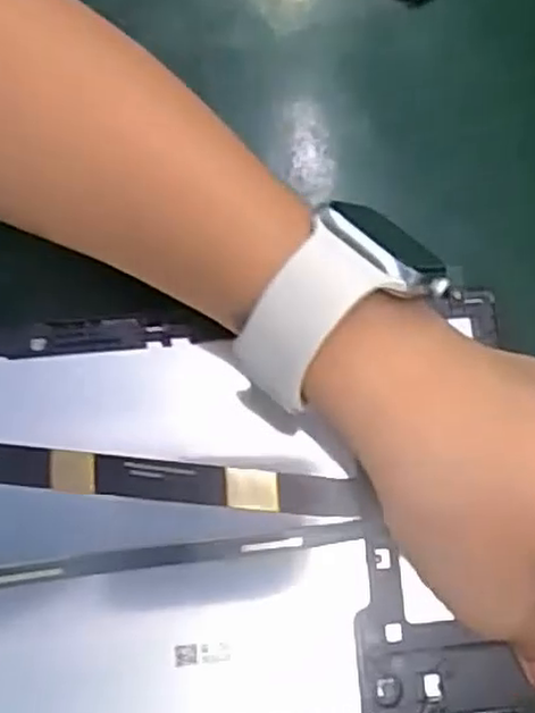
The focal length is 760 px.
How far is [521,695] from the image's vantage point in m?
0.260

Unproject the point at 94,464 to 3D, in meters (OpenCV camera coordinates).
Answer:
(-0.060, 0.037, 0.283)

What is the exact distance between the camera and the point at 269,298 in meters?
0.212

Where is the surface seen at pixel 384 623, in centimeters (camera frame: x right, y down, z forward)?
(4.2, 9.2, 27.2)

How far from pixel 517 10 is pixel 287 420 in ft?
0.724

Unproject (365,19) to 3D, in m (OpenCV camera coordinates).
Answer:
(0.046, -0.158, 0.340)

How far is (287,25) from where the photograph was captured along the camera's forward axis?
34.3 cm

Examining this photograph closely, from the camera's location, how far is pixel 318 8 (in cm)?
34.3

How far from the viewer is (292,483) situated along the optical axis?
28.3 cm

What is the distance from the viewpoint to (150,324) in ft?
0.958

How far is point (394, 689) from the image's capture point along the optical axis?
267 mm

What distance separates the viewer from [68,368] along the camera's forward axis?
29.5 cm

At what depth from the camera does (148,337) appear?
0.292 meters
